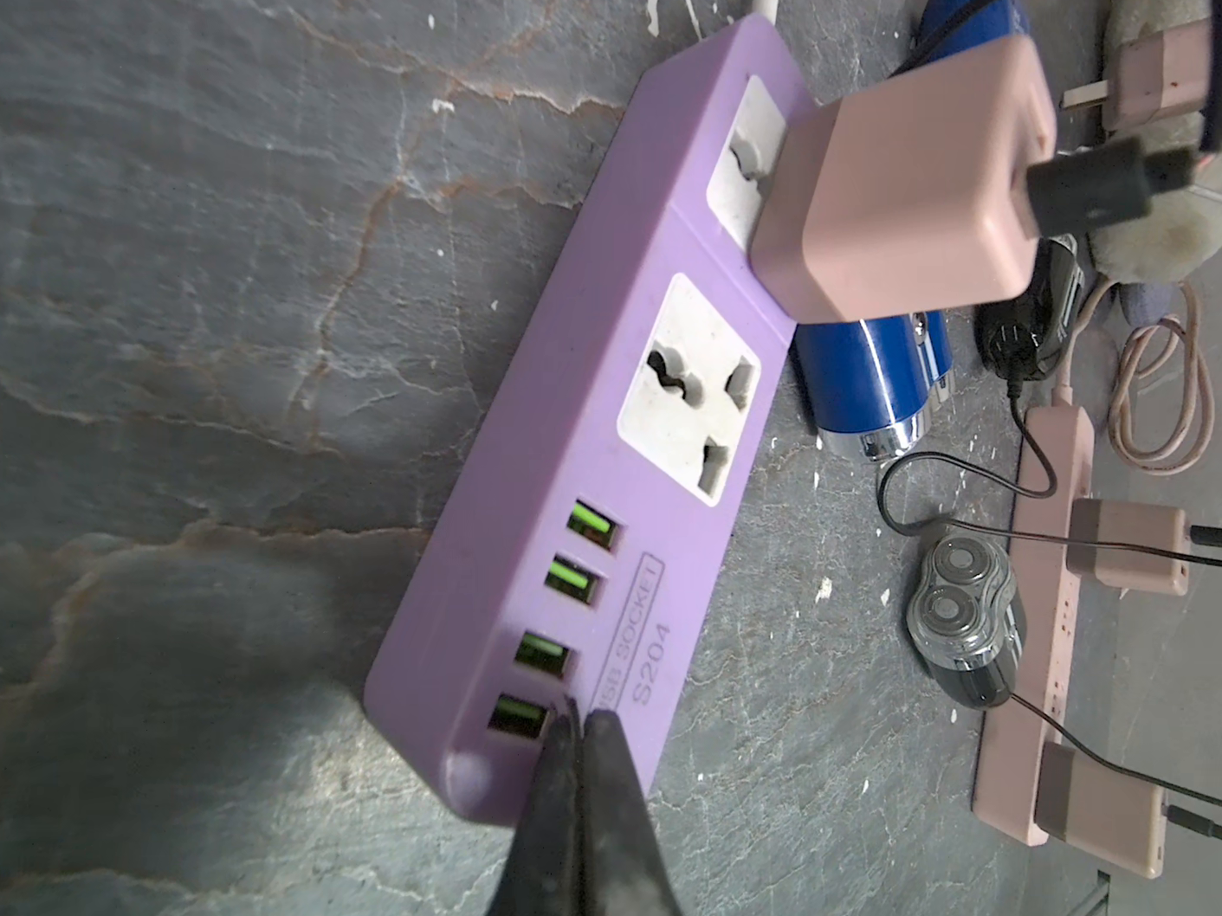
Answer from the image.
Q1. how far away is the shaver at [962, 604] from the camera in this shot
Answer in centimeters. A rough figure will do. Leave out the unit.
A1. 24

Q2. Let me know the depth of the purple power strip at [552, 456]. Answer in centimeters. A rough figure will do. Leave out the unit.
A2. 10

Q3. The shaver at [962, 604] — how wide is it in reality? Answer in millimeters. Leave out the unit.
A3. 54

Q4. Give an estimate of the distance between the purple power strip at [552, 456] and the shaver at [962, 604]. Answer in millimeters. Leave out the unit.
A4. 223

